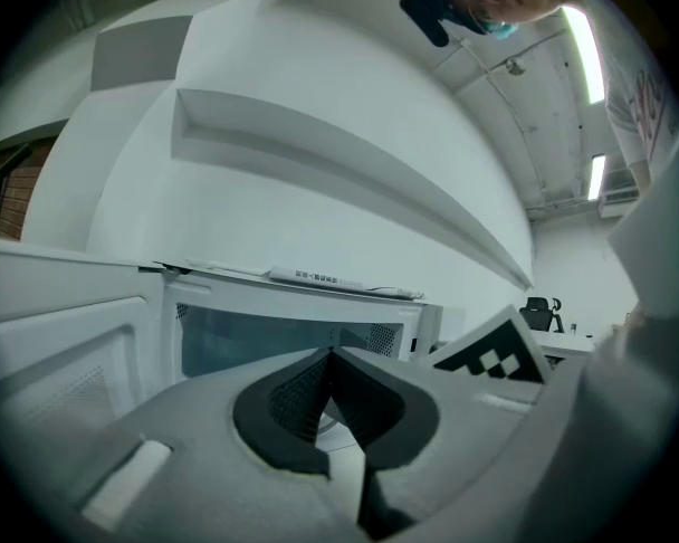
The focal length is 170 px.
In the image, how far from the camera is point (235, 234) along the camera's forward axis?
17.30 inches

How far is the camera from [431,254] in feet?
2.713

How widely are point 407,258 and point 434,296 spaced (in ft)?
0.982

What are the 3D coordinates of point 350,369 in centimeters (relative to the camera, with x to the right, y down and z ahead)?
(0.6, 5.4, 8.6)

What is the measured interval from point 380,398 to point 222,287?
149 mm

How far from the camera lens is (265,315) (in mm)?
153

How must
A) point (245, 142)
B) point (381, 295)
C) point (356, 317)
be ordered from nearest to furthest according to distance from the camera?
point (356, 317) → point (381, 295) → point (245, 142)

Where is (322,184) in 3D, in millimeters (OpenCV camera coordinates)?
(-62, -315, 564)

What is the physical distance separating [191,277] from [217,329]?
0.287m

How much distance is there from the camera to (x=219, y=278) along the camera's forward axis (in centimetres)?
13.4

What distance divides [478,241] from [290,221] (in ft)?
4.533

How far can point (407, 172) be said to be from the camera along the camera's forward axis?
57.4cm

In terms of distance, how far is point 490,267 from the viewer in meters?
1.277

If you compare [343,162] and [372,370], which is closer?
[372,370]

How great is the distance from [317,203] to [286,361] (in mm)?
553

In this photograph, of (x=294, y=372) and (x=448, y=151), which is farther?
(x=448, y=151)

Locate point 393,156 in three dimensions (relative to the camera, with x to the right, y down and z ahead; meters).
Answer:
(0.193, -0.401, 0.506)

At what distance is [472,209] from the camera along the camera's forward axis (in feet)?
2.500

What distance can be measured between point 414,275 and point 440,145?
0.676 meters

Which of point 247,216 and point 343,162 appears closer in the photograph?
point 247,216

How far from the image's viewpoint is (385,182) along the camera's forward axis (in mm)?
668

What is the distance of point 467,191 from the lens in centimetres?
74.4

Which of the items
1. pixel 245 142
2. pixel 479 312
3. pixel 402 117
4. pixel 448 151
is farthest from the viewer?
pixel 479 312
